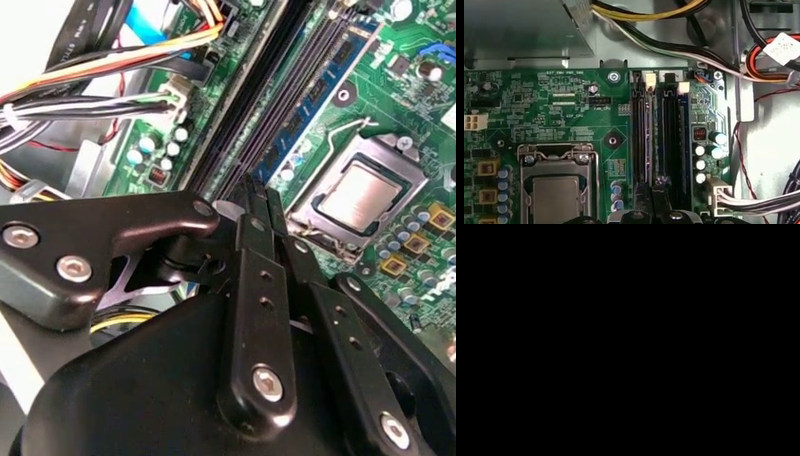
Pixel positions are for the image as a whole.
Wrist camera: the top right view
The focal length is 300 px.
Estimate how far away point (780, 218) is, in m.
0.17
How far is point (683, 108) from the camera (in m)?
0.19
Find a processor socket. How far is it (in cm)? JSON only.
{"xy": [554, 202], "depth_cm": 19.4}
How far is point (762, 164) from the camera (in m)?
0.22
